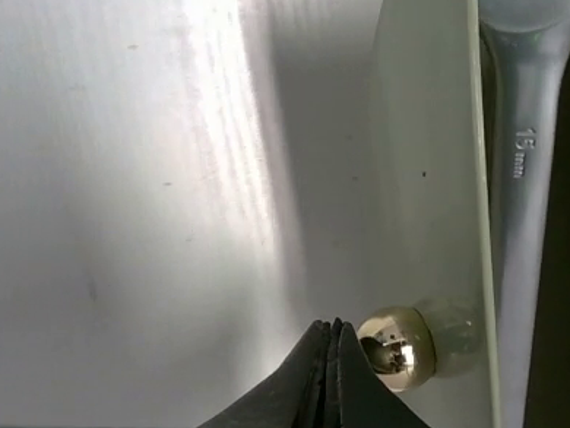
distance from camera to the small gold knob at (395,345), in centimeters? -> 13.0
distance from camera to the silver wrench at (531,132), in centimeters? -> 11.3
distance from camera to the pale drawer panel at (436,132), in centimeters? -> 12.2
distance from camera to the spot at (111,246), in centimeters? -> 18.4
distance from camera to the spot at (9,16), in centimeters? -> 17.0
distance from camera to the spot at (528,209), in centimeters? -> 11.6
